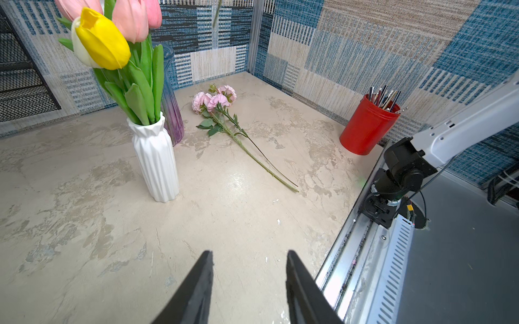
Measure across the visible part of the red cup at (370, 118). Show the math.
Actual size ≈ 10.7 cm
Edge pixels: (357, 108), (387, 130)
Size in the image = sqrt((387 - 357)^2 + (130 - 108)^2) = 37 px
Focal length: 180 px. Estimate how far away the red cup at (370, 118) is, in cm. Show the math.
Depth = focal length * actual size / size in the image = 180 * 10.7 / 37 = 52.1 cm
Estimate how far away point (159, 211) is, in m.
0.374
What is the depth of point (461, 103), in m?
0.533
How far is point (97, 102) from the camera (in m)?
0.568
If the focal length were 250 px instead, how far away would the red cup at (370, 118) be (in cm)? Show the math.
Depth = focal length * actual size / size in the image = 250 * 10.7 / 37 = 72.3 cm
